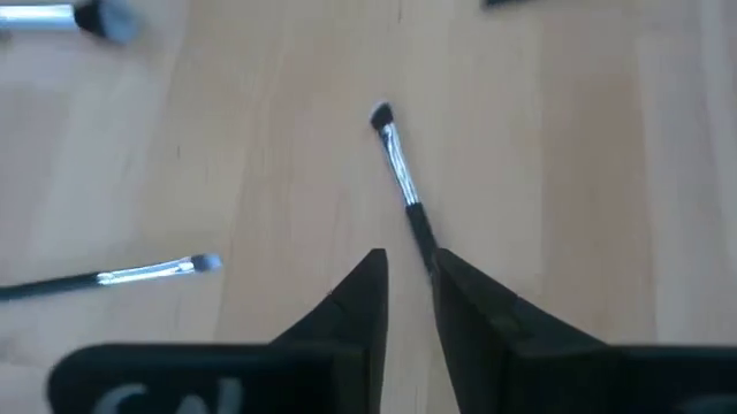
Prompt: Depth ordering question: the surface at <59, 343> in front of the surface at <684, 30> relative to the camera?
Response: yes

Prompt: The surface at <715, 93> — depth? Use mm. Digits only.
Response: 186

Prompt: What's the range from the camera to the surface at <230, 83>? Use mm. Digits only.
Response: 188

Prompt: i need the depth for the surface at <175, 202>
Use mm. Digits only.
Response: 171

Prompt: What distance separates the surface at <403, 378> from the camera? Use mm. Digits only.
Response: 150

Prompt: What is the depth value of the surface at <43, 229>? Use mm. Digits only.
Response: 167

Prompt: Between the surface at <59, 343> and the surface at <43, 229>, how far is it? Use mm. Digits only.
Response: 52

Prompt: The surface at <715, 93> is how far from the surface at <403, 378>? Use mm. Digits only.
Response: 209

